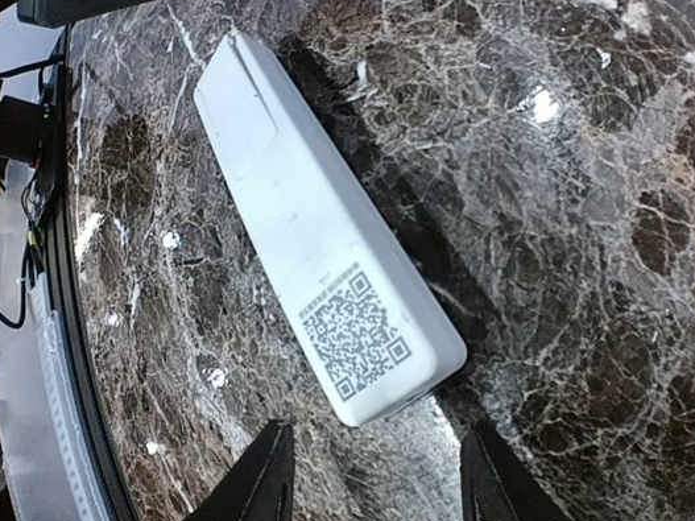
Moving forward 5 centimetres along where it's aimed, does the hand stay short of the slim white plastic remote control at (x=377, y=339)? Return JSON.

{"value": false}

